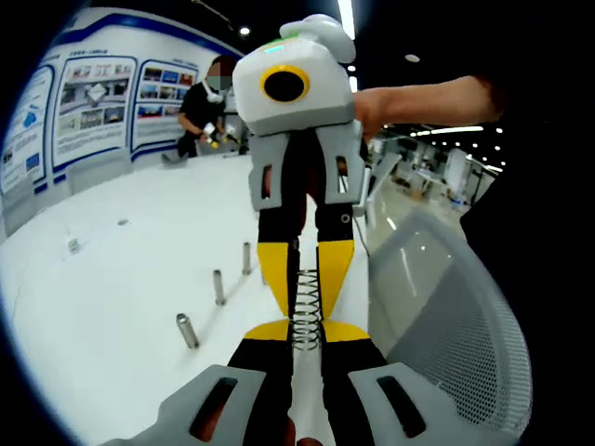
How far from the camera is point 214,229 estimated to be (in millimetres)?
422

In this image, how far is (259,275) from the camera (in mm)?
321

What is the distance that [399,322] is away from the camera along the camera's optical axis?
258mm

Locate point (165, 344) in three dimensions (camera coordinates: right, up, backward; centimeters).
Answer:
(-16.4, -14.2, -16.6)

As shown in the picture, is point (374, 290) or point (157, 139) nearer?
point (374, 290)

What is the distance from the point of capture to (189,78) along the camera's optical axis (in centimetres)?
172.5

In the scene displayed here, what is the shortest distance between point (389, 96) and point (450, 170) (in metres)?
6.24

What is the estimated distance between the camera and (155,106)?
1490mm

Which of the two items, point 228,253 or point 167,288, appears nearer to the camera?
point 167,288

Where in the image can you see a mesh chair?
(446, 308)

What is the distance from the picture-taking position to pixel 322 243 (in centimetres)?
10.9

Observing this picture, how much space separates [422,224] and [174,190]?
76.4 cm

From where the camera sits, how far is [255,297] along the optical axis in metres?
0.28

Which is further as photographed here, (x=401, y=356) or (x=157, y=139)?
(x=157, y=139)

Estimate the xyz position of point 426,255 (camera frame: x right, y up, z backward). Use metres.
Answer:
(0.220, -0.049, -0.294)

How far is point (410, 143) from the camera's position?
5.04 meters

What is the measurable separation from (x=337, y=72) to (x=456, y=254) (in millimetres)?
287

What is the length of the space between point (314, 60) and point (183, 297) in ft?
1.01
